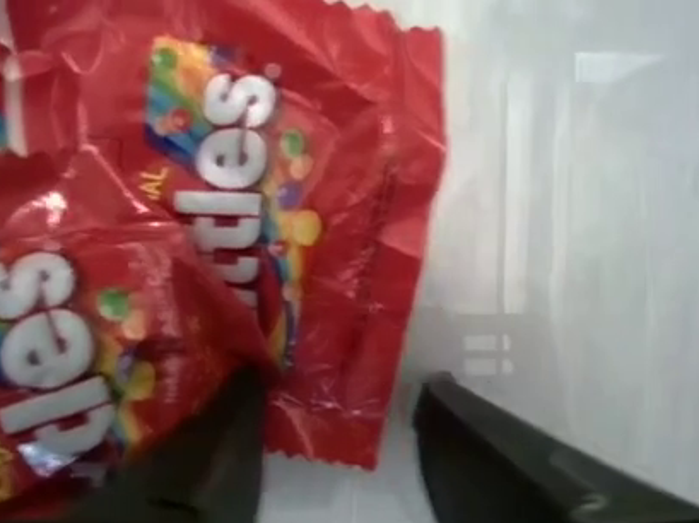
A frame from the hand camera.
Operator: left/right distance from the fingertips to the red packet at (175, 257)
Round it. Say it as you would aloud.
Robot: Left one inch
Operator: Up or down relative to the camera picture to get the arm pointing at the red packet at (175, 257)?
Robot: Up
